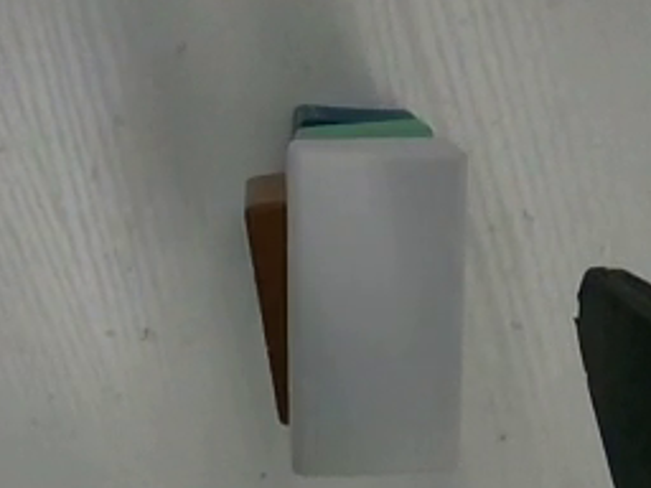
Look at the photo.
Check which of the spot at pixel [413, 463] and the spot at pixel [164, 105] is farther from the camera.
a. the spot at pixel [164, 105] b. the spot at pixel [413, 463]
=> a
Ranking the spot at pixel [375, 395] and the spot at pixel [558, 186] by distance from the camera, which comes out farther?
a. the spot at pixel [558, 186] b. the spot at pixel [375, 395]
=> a
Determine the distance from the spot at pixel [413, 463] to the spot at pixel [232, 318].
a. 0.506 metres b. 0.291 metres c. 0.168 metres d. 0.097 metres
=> d
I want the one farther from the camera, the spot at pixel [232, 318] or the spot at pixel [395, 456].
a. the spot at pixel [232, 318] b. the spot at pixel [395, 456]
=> a
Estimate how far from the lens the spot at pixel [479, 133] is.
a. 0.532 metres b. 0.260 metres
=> b
